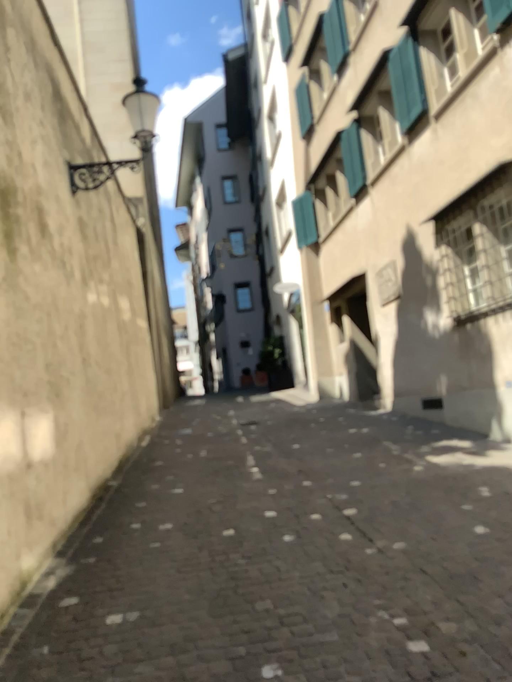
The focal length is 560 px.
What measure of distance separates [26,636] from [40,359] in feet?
6.77

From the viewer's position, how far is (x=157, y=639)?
287cm

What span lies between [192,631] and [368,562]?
1258mm

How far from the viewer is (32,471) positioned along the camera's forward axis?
3.86m

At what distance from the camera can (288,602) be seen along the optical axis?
315 cm

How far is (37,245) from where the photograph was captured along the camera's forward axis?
4699 mm

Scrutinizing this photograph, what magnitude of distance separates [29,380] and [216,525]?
1843mm

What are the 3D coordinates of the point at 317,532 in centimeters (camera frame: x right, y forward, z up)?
(45, 419, -145)

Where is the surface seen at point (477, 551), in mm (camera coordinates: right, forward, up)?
(1415, 3594, -1366)

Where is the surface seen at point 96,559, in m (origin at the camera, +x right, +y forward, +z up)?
(-1.14, 3.97, -1.57)

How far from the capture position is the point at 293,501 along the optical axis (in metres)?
4.98

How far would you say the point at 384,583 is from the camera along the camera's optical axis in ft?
10.8

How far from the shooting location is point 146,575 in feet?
12.0

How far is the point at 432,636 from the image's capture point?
8.82 ft

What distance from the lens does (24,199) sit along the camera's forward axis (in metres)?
4.55
